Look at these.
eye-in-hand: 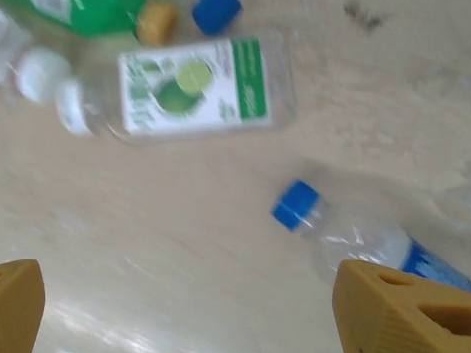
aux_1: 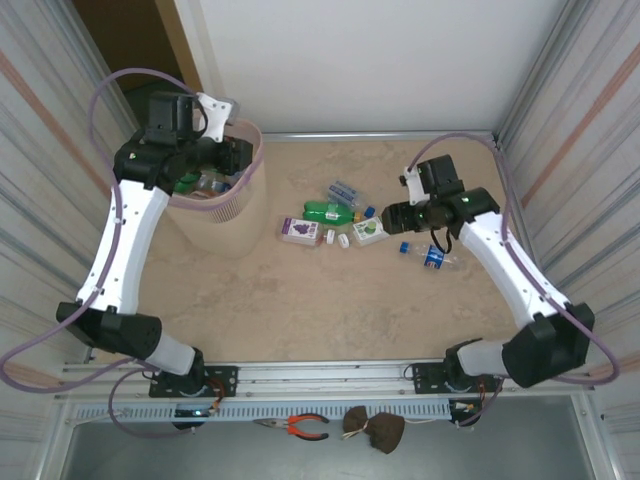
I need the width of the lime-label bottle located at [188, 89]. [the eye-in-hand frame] 5.8 cm
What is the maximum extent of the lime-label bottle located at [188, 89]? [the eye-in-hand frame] 15.5 cm
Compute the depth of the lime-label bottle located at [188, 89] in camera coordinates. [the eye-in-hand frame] 25.5 cm
